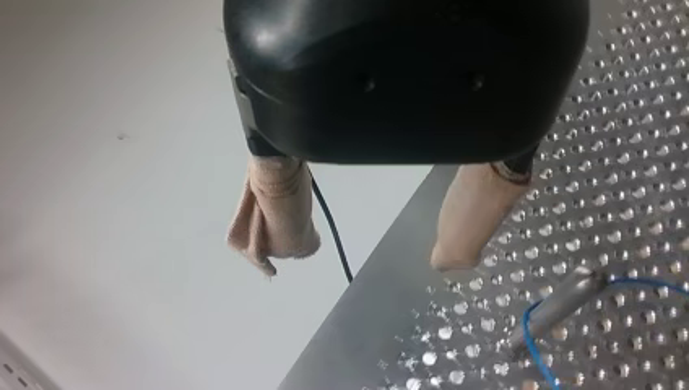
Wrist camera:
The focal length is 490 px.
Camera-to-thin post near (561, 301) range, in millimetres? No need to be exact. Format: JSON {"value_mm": 200}
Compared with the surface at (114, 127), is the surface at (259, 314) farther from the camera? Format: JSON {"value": false}
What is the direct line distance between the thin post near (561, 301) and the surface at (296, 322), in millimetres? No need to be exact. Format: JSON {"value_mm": 902}
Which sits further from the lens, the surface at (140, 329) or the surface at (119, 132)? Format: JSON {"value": "surface at (119, 132)"}
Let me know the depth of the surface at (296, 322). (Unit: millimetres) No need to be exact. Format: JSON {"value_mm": 1056}
